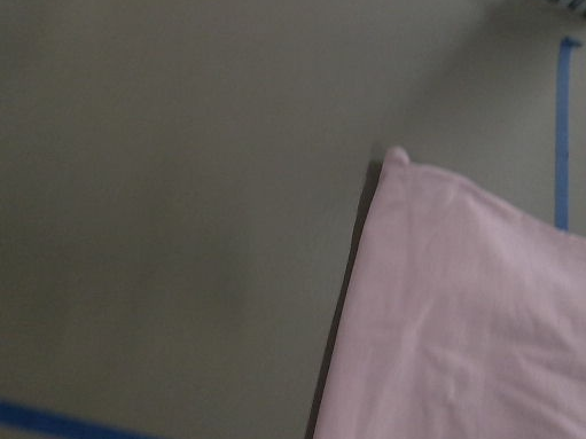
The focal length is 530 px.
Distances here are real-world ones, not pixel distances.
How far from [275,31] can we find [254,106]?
5.7 centimetres

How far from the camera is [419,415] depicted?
27.4 centimetres

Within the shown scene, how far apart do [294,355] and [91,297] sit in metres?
0.10

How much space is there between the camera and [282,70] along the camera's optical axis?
323 millimetres

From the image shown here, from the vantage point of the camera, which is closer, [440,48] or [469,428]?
[469,428]

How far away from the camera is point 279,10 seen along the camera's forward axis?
1.107ft

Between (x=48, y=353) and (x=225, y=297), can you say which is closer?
(x=48, y=353)

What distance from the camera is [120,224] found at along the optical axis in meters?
0.26

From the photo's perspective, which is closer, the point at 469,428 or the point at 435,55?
the point at 469,428

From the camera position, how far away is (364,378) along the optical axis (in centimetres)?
27.2

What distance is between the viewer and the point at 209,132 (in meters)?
0.29

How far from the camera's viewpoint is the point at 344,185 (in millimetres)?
308

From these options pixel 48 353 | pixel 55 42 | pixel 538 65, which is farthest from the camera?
pixel 538 65

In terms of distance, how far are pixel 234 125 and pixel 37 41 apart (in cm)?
11.6

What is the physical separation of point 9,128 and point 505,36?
0.33 m

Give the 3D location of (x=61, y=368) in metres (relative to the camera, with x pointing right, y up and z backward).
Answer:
(-0.103, -0.066, -0.235)

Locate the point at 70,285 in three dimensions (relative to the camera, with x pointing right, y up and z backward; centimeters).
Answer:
(-10.4, -3.1, -24.8)

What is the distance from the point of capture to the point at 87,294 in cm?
24.9

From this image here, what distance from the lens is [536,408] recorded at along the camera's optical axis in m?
0.29

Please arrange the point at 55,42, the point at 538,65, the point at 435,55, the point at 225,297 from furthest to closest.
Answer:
the point at 538,65 > the point at 435,55 > the point at 55,42 > the point at 225,297

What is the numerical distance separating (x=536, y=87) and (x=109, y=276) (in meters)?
0.31

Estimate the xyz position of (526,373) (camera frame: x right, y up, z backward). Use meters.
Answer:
(0.129, -0.085, -0.300)

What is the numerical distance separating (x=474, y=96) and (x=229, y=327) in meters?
0.22
